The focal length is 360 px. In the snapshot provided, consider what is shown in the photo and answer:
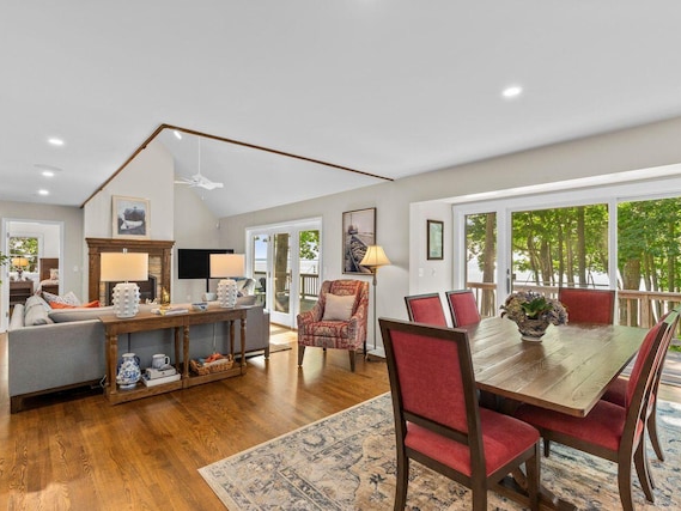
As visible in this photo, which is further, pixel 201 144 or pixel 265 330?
pixel 201 144

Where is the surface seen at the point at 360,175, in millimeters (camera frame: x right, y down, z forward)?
(268, -1057, 4744)

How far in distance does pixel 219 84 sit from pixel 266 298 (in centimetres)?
555

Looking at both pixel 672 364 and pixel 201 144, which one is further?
pixel 201 144

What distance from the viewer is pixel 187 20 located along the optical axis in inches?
64.0

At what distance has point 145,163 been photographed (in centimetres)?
622

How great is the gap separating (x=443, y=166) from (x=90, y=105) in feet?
10.9

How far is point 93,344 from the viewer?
128 inches

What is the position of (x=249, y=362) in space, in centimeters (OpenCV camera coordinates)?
(-108, 126, 430)

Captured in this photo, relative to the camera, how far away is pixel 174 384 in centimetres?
337

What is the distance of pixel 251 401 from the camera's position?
10.3 feet

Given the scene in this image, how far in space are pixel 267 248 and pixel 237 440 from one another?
515 cm

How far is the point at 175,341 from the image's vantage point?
3663mm

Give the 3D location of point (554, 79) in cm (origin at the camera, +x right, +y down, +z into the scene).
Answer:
(130, -107, 218)

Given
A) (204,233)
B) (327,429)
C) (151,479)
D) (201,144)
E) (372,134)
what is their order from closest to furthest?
(151,479) → (327,429) → (372,134) → (201,144) → (204,233)

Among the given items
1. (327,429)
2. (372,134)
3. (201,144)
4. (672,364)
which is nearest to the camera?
(327,429)

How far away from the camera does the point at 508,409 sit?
193cm

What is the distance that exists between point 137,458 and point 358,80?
2719 millimetres

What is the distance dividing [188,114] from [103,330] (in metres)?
2.09

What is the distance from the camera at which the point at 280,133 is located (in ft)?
10.2

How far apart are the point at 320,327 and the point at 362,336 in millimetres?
484

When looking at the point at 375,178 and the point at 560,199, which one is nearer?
the point at 560,199

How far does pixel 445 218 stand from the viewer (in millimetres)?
4887
